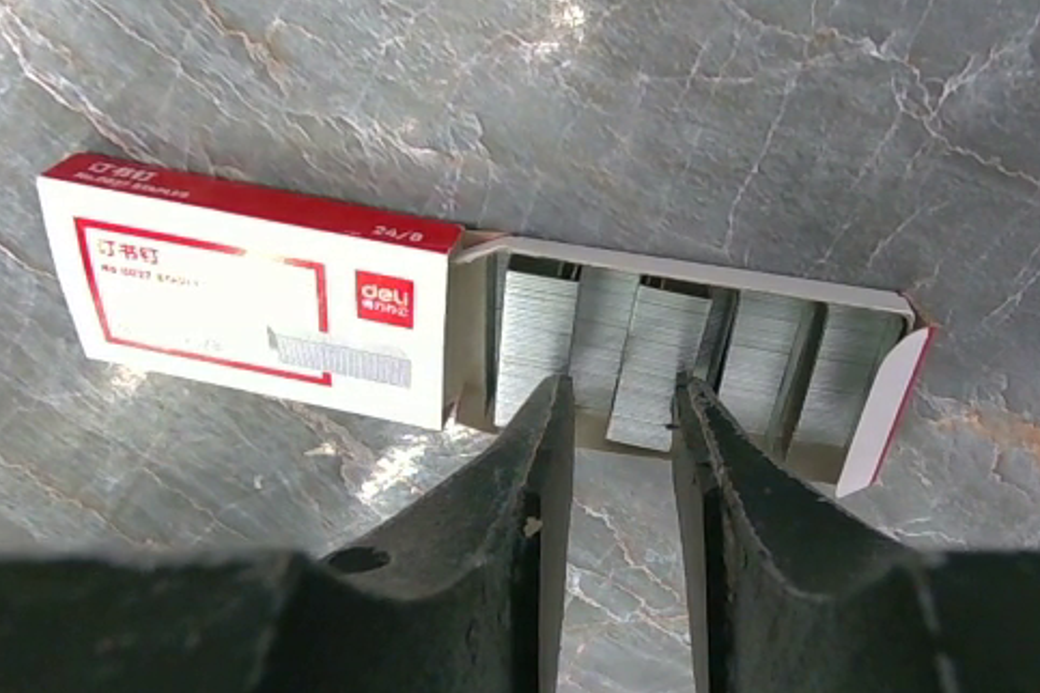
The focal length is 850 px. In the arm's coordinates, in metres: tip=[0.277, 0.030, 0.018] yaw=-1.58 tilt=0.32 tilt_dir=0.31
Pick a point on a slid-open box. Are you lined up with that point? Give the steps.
Slid-open box: at (319, 302)
Spot straight below the gripper: (624, 373)
Error right in the image ≈ -0.050 m
Error up in the image ≈ 0.019 m
Image right, in the arm's axes = (cos(yaw), sin(yaw)) = (cos(-1.58), sin(-1.58)) = (-0.009, -1.000)
Image up, in the arm's axes = (-sin(yaw), cos(yaw)) = (1.000, -0.009)
Move = error right × image right + error up × image up = -0.050 × (-0.009, -1.000) + 0.019 × (1.000, -0.009) = (0.019, 0.050) m
Target = tip + move = (0.277, 0.030) + (0.019, 0.050) = (0.296, 0.080) m
Length of the move = √(0.019² + 0.050²) = 0.053 m
Lined up (within 0.02 m)? 0.053 ≥ 0.02, so no
